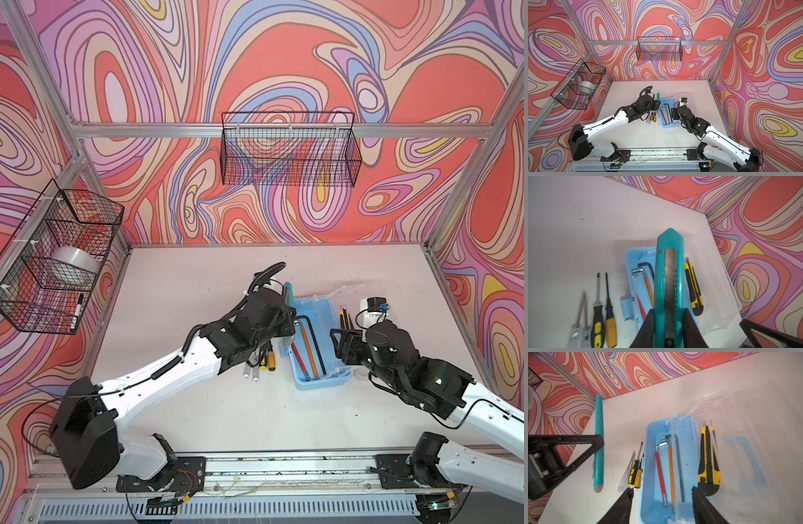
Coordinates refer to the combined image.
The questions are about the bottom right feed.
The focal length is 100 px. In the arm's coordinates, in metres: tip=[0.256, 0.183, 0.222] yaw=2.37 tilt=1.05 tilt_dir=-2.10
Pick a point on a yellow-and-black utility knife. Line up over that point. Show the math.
Yellow-and-black utility knife: pixel (709, 459)
Where the gripper would land: (689, 496)
Error right in the image ≈ 0.062 m
Error up in the image ≈ 0.061 m
Image right, in the arm's axes = (cos(yaw), sin(yaw)) = (cos(2.37), sin(2.37)) = (-0.717, 0.697)
Image up, in the arm's axes = (-sin(yaw), cos(yaw)) = (-0.697, -0.717)
Move = error right · image right + error up · image up = 0.062 · (-0.717, 0.697) + 0.061 · (-0.697, -0.717) = (-0.087, -0.001) m
Target = tip + move = (0.256, 0.183) + (-0.087, -0.001) = (0.169, 0.182) m
Distance to move = √((-0.087)² + (-0.001)²) = 0.087 m
Lined up to begin with (within 0.02 m)? 0.087 ≥ 0.02, so no
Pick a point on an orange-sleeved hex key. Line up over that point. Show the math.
Orange-sleeved hex key: pixel (671, 471)
Where the gripper would land: (689, 496)
Error right in the image ≈ -0.043 m
Error up in the image ≈ 0.064 m
Image right, in the arm's axes = (cos(yaw), sin(yaw)) = (cos(2.37), sin(2.37)) = (-0.717, 0.697)
Image up, in the arm's axes = (-sin(yaw), cos(yaw)) = (-0.697, -0.717)
Move = error right · image right + error up · image up = -0.043 · (-0.717, 0.697) + 0.064 · (-0.697, -0.717) = (-0.014, -0.076) m
Target = tip + move = (0.256, 0.183) + (-0.014, -0.076) = (0.242, 0.107) m
Distance to move = √((-0.014)² + (-0.076)²) = 0.077 m
Lined up to begin with (within 0.02 m)? 0.077 ≥ 0.02, so no
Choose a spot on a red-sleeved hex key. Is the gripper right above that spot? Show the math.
Red-sleeved hex key: pixel (660, 471)
Where the gripper would land: (689, 496)
Error right in the image ≈ -0.079 m
Error up in the image ≈ 0.068 m
Image right, in the arm's axes = (cos(yaw), sin(yaw)) = (cos(2.37), sin(2.37)) = (-0.717, 0.697)
Image up, in the arm's axes = (-sin(yaw), cos(yaw)) = (-0.697, -0.717)
Move = error right · image right + error up · image up = -0.079 · (-0.717, 0.697) + 0.068 · (-0.697, -0.717) = (0.009, -0.104) m
Target = tip + move = (0.256, 0.183) + (0.009, -0.104) = (0.265, 0.079) m
Distance to move = √(0.009² + (-0.104)²) = 0.104 m
Lined up (within 0.02 m)? 0.104 ≥ 0.02, so no
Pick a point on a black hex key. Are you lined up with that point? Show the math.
Black hex key: pixel (679, 471)
Where the gripper would land: (689, 496)
Error right in the image ≈ -0.018 m
Error up in the image ≈ 0.064 m
Image right, in the arm's axes = (cos(yaw), sin(yaw)) = (cos(2.37), sin(2.37)) = (-0.717, 0.697)
Image up, in the arm's axes = (-sin(yaw), cos(yaw)) = (-0.697, -0.717)
Move = error right · image right + error up · image up = -0.018 · (-0.717, 0.697) + 0.064 · (-0.697, -0.717) = (-0.032, -0.058) m
Target = tip + move = (0.256, 0.183) + (-0.032, -0.058) = (0.224, 0.125) m
Distance to move = √((-0.032)² + (-0.058)²) = 0.066 m
Lined up (within 0.02 m)? 0.066 ≥ 0.02, so no
